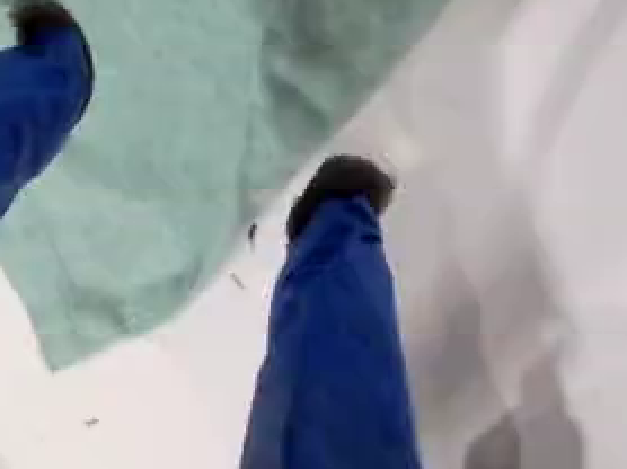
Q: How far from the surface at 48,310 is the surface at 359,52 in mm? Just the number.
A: 143
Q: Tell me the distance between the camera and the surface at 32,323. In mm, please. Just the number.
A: 374
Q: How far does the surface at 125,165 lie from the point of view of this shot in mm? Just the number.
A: 340
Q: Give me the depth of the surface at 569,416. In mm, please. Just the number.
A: 328
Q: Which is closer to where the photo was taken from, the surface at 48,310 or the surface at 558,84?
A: surface at 558,84
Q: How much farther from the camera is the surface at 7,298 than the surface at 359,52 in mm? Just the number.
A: 69
